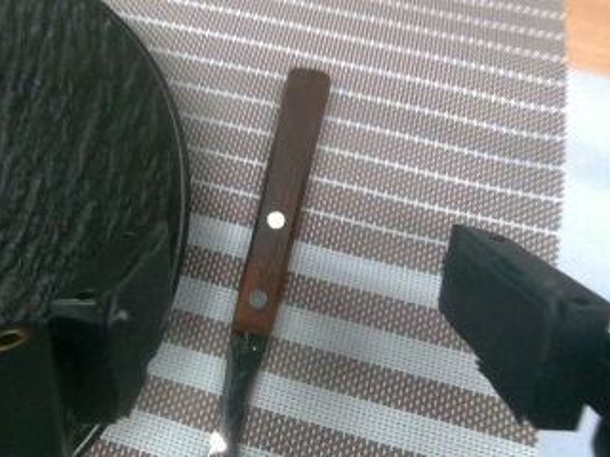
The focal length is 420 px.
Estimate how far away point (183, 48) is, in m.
0.170
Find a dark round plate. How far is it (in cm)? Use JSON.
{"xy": [25, 147], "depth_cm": 14.6}
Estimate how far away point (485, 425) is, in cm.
12.9
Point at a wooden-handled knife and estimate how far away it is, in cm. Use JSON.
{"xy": [305, 94], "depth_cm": 15.3}
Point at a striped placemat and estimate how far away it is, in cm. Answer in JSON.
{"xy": [443, 139], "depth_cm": 15.7}
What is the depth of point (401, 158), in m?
0.154
